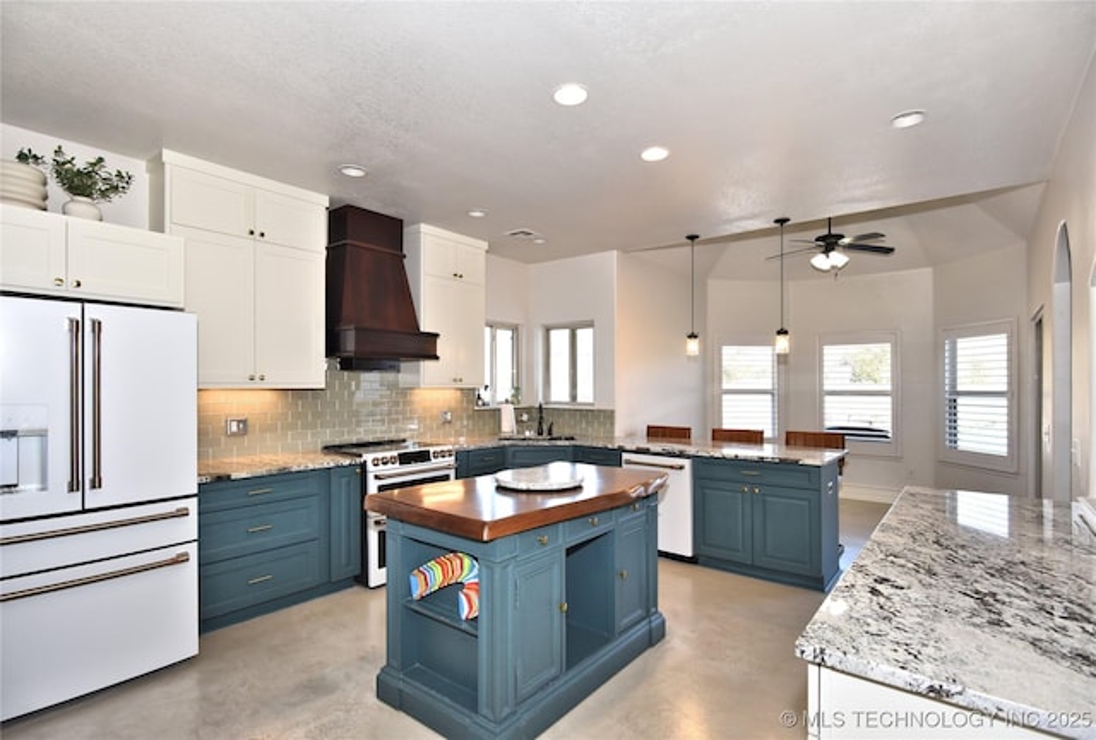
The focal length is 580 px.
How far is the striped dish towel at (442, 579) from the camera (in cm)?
236.7
